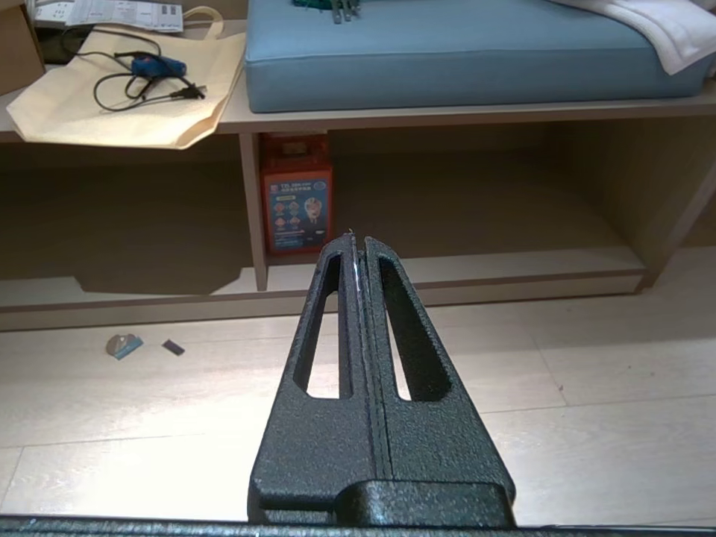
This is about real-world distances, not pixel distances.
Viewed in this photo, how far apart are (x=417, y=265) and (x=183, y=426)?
1.765 feet

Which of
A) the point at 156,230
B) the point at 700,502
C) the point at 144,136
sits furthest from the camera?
the point at 156,230

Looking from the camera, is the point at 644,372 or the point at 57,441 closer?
the point at 57,441

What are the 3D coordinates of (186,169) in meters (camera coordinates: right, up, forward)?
(-0.433, 0.251, 1.194)

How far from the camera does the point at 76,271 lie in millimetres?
936

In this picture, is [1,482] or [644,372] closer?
[1,482]

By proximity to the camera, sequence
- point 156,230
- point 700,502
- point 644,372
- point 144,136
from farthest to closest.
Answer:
point 156,230 > point 644,372 > point 700,502 > point 144,136

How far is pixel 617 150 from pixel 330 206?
0.648 meters

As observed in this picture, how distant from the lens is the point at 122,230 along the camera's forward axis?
102.6 centimetres

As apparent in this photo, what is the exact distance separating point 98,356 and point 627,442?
94.3cm

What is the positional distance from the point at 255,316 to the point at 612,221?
814 mm

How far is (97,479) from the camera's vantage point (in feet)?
2.348

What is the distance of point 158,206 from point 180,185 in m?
0.088

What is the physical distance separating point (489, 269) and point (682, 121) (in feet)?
1.405

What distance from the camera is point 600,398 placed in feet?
2.927

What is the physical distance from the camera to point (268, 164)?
35.84 inches

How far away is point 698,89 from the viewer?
811 mm

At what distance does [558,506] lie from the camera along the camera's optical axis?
2.450ft

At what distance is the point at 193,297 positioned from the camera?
90.9 cm

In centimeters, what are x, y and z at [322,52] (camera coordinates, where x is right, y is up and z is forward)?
(-5.1, 30.3, 68.0)

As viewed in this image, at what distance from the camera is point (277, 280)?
0.957 meters

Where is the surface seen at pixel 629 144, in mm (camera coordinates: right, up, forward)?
(565, 260, 1066)

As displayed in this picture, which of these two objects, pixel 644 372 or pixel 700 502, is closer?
pixel 700 502
